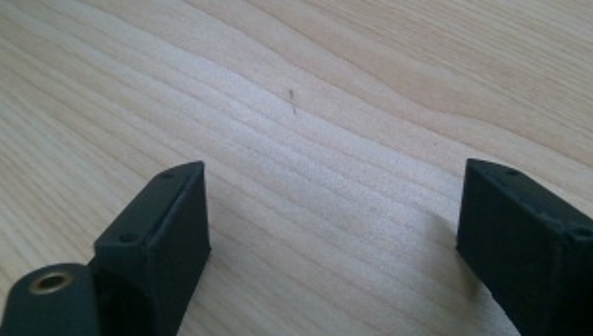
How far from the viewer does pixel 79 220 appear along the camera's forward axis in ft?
0.360

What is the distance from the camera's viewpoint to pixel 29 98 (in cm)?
13.0

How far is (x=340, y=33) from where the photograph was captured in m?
0.142

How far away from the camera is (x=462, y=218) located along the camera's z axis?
0.100 m

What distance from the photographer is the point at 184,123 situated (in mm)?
125

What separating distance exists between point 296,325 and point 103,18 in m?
0.124

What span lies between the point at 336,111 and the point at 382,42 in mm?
33

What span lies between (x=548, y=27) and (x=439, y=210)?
8.5 centimetres

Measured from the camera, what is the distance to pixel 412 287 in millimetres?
100

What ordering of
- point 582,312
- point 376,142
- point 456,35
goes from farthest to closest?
point 456,35, point 376,142, point 582,312

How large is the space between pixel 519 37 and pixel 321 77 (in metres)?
0.071

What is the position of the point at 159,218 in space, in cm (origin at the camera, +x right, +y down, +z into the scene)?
(-2.2, 0.8, 6.7)

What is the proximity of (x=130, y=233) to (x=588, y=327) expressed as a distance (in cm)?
7.1

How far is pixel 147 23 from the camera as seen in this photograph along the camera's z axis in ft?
0.477

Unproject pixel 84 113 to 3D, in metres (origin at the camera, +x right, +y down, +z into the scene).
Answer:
(-0.065, -0.017, 0.127)

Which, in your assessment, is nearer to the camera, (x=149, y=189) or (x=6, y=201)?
(x=149, y=189)

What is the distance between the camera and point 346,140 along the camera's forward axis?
12.1 cm

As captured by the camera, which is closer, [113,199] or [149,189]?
[149,189]

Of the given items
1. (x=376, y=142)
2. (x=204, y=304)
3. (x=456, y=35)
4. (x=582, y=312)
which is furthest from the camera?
(x=456, y=35)

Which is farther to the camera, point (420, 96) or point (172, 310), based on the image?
point (420, 96)

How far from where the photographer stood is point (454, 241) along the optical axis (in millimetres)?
106

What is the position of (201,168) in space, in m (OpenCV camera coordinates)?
(-0.020, 0.000, 0.086)
